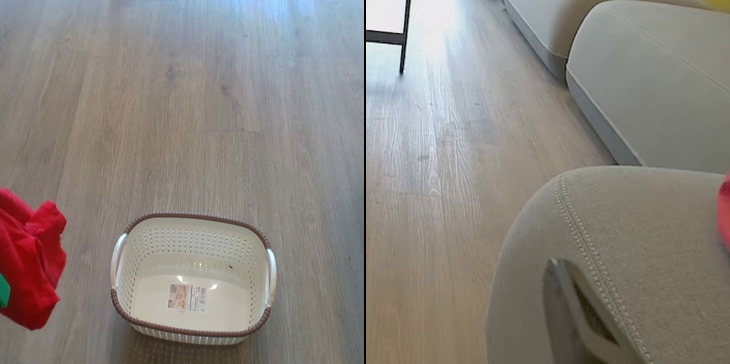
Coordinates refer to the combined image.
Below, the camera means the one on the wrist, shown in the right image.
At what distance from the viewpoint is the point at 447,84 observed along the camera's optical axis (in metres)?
1.652

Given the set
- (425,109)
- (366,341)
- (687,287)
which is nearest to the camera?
(687,287)

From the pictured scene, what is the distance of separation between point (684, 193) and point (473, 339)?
1.302 feet

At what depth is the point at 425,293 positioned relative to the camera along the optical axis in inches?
31.74

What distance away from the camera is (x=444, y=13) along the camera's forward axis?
2.461 metres

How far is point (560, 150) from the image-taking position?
1399mm

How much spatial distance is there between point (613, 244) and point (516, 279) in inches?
4.86

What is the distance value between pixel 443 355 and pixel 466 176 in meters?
0.528

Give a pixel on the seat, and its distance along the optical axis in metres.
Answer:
(686, 361), 0.337 metres

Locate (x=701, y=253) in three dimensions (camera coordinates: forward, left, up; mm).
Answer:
(441, -118, -58)

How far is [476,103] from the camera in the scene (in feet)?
5.103

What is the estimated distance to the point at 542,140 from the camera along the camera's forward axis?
1419mm

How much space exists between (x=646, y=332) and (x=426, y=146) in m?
0.979

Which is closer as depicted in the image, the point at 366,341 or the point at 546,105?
the point at 366,341

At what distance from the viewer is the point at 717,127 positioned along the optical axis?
93.3 centimetres

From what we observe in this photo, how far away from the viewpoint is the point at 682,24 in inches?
52.23

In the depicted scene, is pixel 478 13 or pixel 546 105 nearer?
pixel 546 105

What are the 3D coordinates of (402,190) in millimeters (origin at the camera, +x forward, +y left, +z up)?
(1050, 306, -19)
